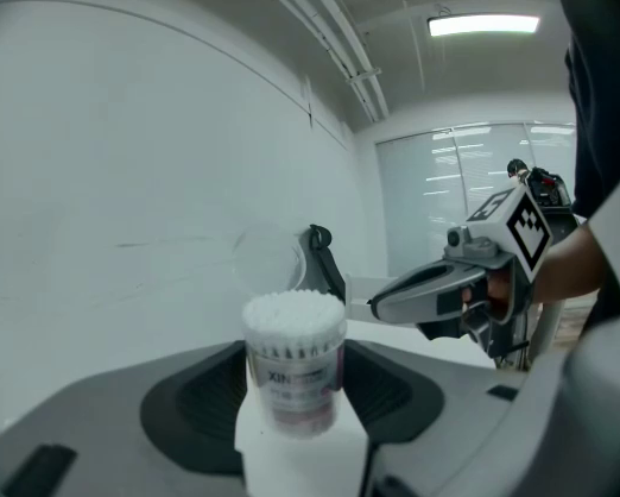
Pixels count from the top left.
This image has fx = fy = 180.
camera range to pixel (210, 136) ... 0.640 meters
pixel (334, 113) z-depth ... 1.947 meters
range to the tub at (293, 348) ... 0.065 meters
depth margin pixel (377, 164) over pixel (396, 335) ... 2.052 meters
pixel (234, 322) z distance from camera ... 0.705 meters
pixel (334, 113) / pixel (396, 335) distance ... 2.443 meters
